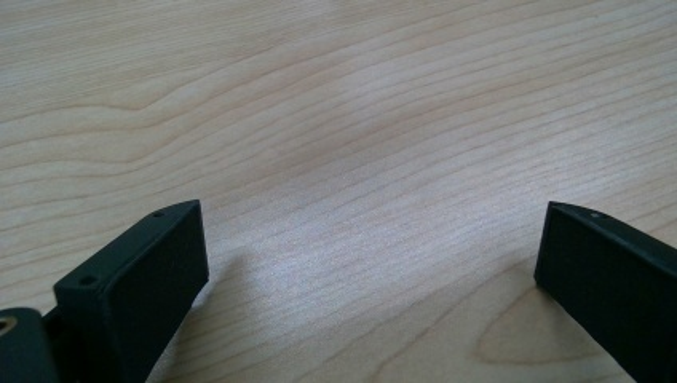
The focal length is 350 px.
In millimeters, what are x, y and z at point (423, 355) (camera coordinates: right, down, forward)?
(22, 42, 89)

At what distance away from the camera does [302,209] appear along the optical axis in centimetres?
11.1

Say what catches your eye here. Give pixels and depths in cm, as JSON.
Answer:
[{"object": "pale wood-grain tabletop", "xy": [336, 120], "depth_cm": 12.7}]

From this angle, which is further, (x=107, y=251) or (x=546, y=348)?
(x=546, y=348)

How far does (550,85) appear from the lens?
0.421ft

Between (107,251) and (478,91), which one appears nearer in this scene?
(107,251)

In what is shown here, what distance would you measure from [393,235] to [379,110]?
0.05 metres

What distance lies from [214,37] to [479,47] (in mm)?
113

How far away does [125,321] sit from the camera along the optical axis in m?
0.06

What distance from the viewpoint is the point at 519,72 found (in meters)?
0.13

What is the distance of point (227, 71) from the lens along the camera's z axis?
142 millimetres

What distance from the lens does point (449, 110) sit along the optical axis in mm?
125

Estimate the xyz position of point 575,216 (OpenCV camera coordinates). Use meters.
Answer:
(0.051, 0.005, 0.074)

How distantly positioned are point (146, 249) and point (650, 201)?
13.8 centimetres

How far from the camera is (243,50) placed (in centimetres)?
14.7

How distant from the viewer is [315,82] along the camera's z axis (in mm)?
136

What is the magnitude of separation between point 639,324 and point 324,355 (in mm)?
67

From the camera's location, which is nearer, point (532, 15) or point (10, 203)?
point (10, 203)
